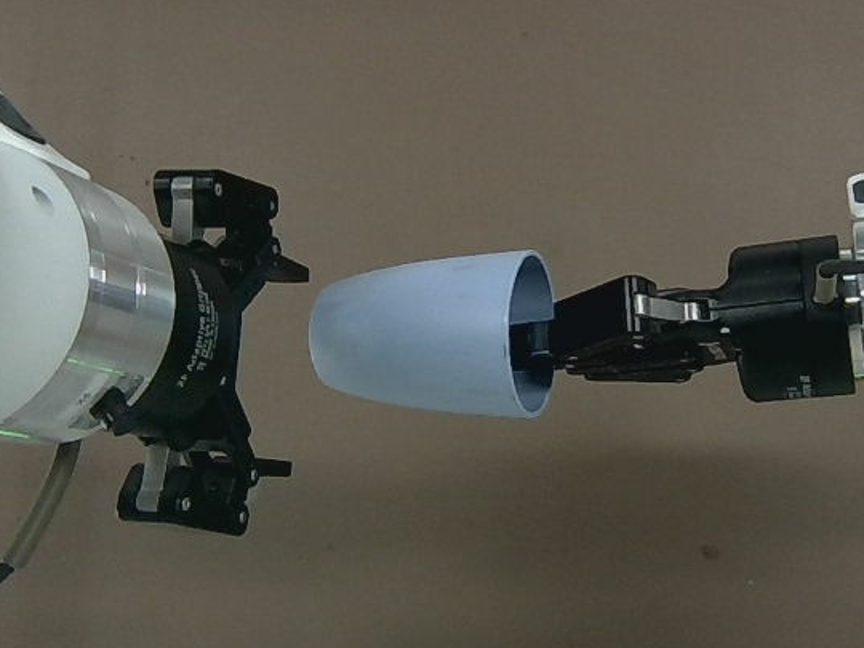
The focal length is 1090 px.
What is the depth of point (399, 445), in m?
0.842
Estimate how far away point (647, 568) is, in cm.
83.7
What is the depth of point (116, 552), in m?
0.837
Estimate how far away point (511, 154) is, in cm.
86.8
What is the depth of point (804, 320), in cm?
48.0
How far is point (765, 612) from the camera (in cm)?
83.7
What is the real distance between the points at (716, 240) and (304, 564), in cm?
40.6
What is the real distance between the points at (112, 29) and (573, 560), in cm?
55.8
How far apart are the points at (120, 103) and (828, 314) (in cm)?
62.0
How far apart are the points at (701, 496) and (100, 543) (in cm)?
46.4
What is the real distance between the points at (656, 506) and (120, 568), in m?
0.414
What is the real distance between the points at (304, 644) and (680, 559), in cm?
29.4
